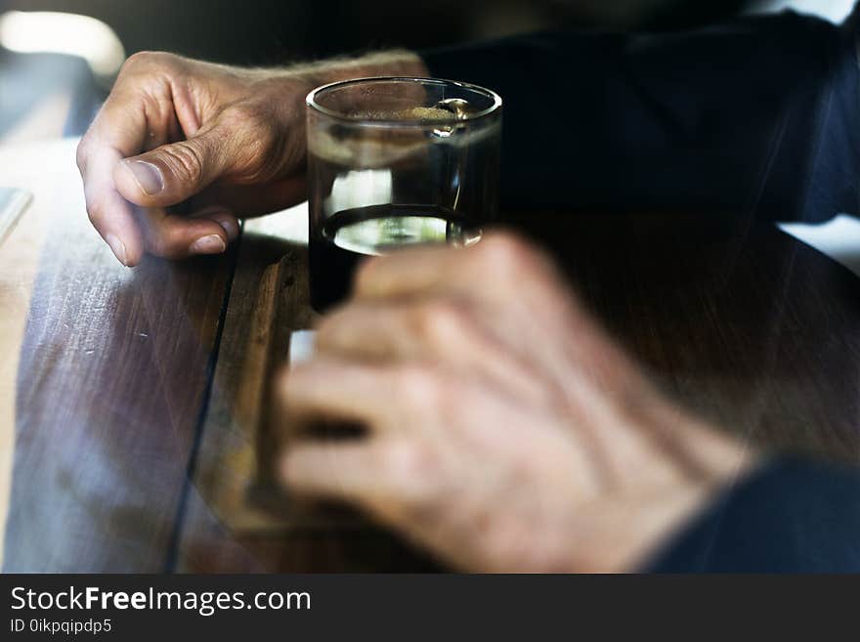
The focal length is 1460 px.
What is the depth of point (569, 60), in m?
0.828
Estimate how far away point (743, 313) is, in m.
0.631
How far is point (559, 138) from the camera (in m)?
0.812
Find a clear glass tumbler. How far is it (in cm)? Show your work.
Pixel: (397, 172)
Opposite edges: (311, 256), (481, 88)
Size in the image = sqrt((481 - 311)^2 + (256 - 88)^2) = 239 px
True size ≈ 9.7 cm
Depth = focal length * true size / size in the image = 1460 * 9.7 / 239 = 59.3 cm
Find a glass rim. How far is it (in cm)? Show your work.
Pixel: (401, 121)
Opposite edges: (305, 100), (500, 102)
Size in the image = sqrt((500 - 305)^2 + (102 - 100)^2) = 195 px
True size ≈ 7.9 cm
Depth = focal length * true size / size in the image = 1460 * 7.9 / 195 = 59.1 cm
